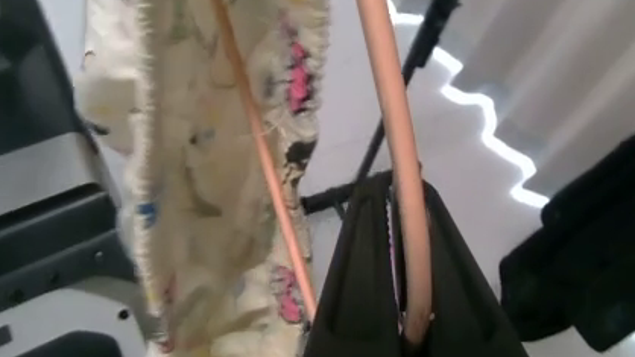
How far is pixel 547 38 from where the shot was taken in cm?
131.8

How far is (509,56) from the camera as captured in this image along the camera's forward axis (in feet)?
4.752

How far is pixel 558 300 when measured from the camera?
63.7cm

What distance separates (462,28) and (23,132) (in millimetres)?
1441

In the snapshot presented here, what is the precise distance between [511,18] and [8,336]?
56.26 inches

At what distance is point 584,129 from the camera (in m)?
1.301

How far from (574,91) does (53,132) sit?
1.278 metres

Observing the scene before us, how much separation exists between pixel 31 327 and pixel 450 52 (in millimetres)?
1484

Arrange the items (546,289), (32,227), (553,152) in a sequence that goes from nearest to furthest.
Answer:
(32,227), (546,289), (553,152)

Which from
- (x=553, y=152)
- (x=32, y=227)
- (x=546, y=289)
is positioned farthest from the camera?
(x=553, y=152)

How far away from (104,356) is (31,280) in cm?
8.3

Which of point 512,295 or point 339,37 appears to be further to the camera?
point 339,37

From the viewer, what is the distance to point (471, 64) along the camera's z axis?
1.557 meters

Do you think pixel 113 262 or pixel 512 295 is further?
pixel 512 295

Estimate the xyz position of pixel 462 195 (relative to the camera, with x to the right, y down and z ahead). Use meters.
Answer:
(0.400, 0.046, 1.329)

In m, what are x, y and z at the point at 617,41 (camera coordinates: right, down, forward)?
(0.720, -0.329, 1.142)

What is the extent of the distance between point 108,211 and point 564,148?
1.321 metres

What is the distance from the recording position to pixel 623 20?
111.1 centimetres

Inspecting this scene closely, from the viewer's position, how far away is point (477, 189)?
1345mm

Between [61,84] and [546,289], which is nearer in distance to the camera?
[61,84]

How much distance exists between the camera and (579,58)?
4.087ft

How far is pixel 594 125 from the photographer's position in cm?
126.6

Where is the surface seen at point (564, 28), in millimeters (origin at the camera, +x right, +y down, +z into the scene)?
(648, -395, 1261)
